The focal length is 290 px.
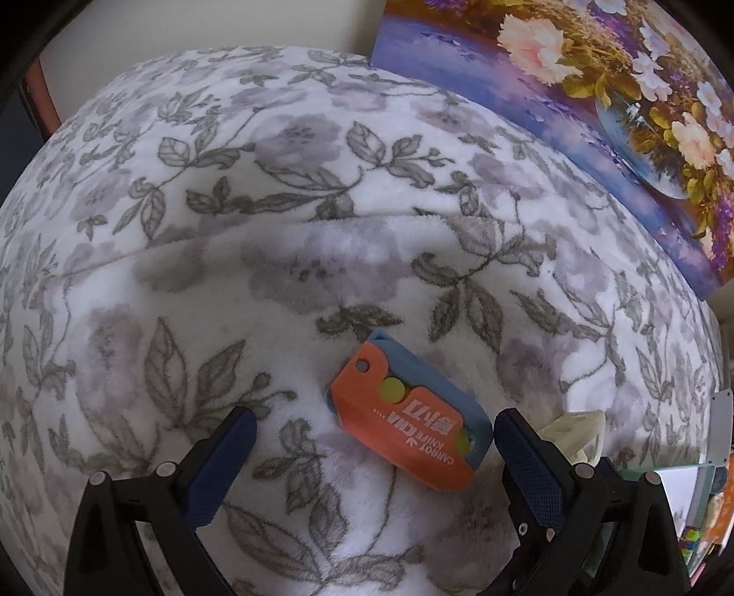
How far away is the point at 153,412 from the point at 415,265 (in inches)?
5.89

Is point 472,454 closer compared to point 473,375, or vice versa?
point 472,454

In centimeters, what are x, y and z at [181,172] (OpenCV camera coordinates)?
(-12.5, -8.8, 15.1)

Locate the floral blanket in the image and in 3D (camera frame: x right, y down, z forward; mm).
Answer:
[275,258], at (-43, -19, 130)

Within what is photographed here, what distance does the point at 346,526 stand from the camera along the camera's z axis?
94 millimetres

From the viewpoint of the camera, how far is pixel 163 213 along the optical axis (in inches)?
5.44

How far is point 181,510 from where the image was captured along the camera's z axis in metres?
0.049

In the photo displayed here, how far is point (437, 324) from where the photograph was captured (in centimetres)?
13.4

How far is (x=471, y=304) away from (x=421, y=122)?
0.157m

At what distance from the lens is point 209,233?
0.136 metres

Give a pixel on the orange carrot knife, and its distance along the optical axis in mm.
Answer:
[405,416], 97 mm

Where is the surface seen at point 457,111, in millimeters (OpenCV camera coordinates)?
(81, -173, 213)

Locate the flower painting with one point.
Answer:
(601,104)

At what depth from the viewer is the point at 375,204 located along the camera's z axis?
0.510 feet

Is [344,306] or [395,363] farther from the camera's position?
[344,306]

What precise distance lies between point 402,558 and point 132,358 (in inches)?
6.42

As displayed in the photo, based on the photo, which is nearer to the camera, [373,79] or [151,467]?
[151,467]

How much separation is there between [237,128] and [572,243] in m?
0.262

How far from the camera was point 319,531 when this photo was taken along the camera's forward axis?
9.2cm

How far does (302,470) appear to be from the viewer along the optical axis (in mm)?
102
